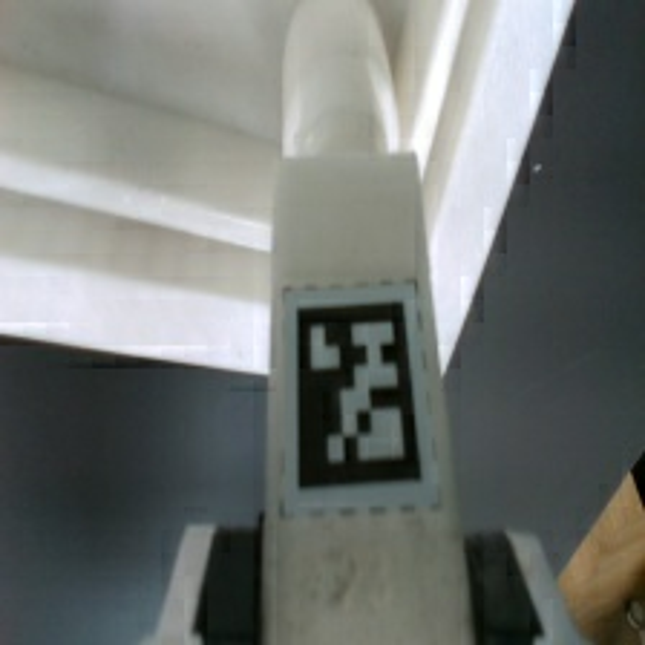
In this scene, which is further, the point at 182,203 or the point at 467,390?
the point at 467,390

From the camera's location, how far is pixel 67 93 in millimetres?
143

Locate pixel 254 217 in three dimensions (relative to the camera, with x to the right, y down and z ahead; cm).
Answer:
(-2.3, -1.8, 14.5)

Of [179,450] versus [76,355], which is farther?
[179,450]

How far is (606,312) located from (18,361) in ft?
0.84

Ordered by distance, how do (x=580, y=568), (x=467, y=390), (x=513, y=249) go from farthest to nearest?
(x=580, y=568) → (x=467, y=390) → (x=513, y=249)

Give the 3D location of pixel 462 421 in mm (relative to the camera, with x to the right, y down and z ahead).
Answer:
(68, 30, 229)

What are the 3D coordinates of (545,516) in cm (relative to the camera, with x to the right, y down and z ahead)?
(13.0, 6.7, 27.2)

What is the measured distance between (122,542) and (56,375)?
7.9 centimetres

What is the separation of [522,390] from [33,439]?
0.762ft

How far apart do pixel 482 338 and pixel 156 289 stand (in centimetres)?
13.9

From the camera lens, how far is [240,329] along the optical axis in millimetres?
150

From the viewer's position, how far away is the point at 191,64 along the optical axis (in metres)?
0.14

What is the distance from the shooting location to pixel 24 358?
191mm

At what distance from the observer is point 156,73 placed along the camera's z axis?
5.67 inches

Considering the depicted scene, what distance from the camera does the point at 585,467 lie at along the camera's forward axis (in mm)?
253

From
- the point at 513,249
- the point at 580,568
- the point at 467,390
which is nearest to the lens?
the point at 513,249

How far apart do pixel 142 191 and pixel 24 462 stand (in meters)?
0.13

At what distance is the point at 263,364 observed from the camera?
0.518ft

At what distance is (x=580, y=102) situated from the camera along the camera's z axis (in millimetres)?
160

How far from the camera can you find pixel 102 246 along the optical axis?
0.461 ft

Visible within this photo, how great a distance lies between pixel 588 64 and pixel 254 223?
0.12 m

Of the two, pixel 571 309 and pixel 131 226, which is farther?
pixel 571 309
